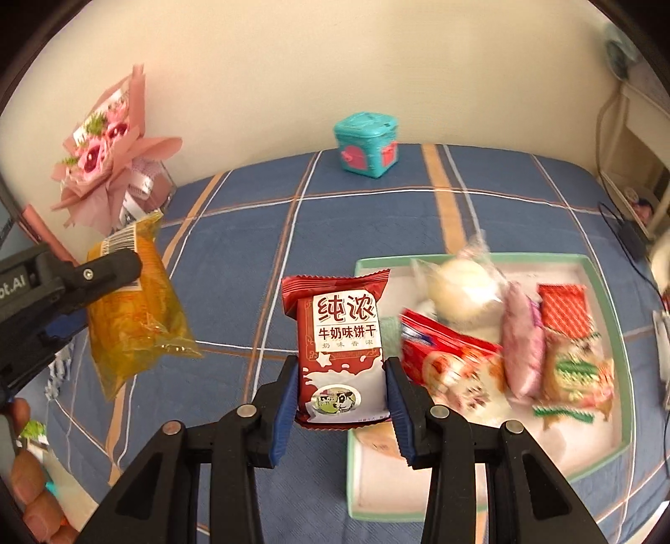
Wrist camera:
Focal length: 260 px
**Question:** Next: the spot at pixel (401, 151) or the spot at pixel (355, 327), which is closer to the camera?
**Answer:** The spot at pixel (355, 327)

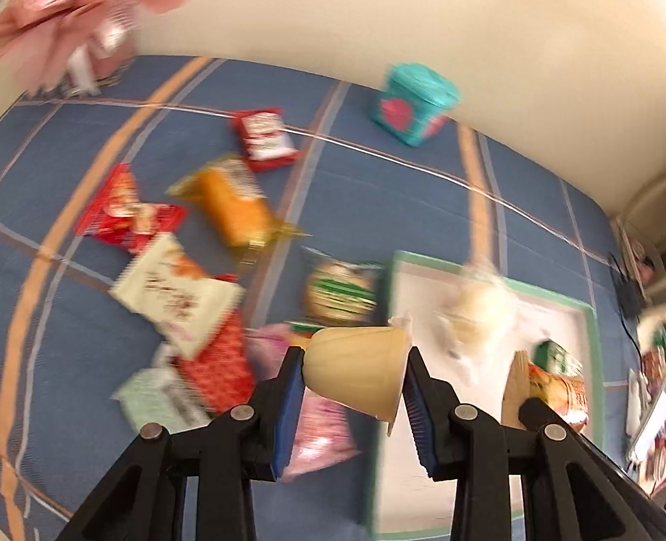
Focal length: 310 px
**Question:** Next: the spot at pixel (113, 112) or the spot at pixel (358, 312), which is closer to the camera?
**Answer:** The spot at pixel (358, 312)

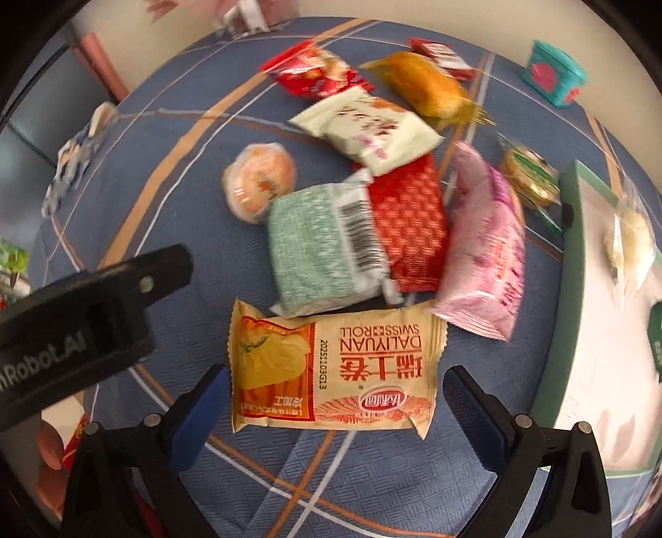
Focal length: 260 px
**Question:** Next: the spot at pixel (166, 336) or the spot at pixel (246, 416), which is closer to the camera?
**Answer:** The spot at pixel (246, 416)

